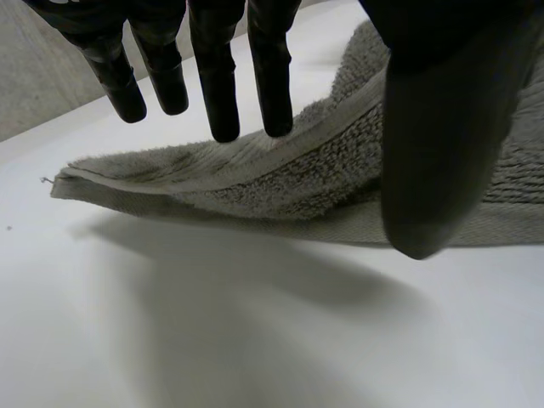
In this image, the depth of the spot at pixel (52, 47) is roughly 53cm.
The range from the camera to the spot at pixel (297, 34) is 68cm.
The spot at pixel (300, 52) sits 59cm from the camera.
The distance from the camera to the spot at pixel (31, 86) is 52cm.
The distance from the camera to the spot at pixel (2, 137) is 51cm.
The spot at pixel (70, 74) has a depth from the camera of 55cm.
Looking through the camera, the spot at pixel (114, 138) is about 43cm away.
Taking depth into account, the spot at pixel (114, 138) and the spot at pixel (300, 52) are 35cm apart.
